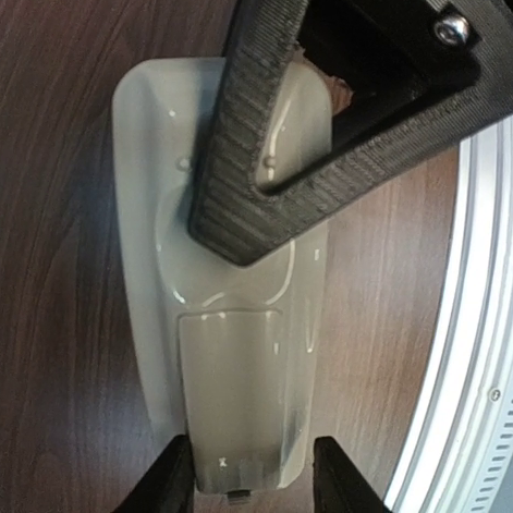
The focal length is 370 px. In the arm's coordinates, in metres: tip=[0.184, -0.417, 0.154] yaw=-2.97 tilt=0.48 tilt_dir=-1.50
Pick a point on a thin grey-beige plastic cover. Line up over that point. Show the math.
Thin grey-beige plastic cover: at (224, 332)
Going straight down, the gripper lands at: (254, 452)
Offset right in the picture ≈ -0.007 m
Offset up in the picture ≈ 0.036 m
Picture right, in the arm's axes = (cos(yaw), sin(yaw)) = (cos(-2.97), sin(-2.97)) = (-0.985, -0.171)
Picture up, in the arm's axes = (-sin(yaw), cos(yaw)) = (0.171, -0.985)
Move = offset right × picture right + offset up × picture up = -0.007 × (-0.985, -0.171) + 0.036 × (0.171, -0.985) = (0.013, -0.034) m
New position = tip + move = (0.184, -0.417) + (0.013, -0.034) = (0.197, -0.451) m
Length of the move = √(0.013² + (-0.034)²) = 0.036 m
Lined up already (within 0.02 m)? 0.036 ≥ 0.02, so no
